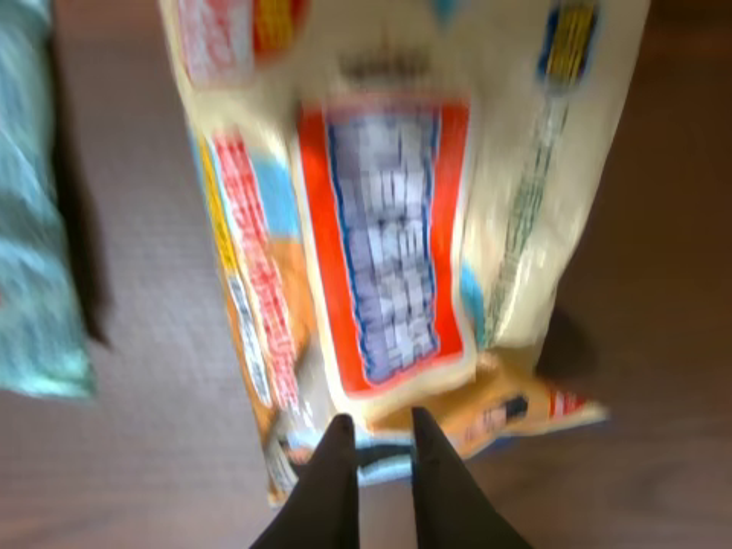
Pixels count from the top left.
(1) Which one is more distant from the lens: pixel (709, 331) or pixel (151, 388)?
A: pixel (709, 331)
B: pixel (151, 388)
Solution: A: pixel (709, 331)
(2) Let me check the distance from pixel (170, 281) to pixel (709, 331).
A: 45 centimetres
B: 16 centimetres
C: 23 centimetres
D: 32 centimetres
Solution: C: 23 centimetres
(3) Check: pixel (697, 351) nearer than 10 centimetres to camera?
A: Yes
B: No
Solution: B: No
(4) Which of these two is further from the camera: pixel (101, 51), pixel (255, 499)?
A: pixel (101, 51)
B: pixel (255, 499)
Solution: B: pixel (255, 499)
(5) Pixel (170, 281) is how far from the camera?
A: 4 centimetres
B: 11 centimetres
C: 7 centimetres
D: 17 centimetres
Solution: D: 17 centimetres
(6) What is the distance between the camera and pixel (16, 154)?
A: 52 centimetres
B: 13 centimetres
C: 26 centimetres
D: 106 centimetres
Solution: B: 13 centimetres
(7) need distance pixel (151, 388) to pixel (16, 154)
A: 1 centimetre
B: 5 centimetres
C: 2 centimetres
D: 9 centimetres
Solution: D: 9 centimetres
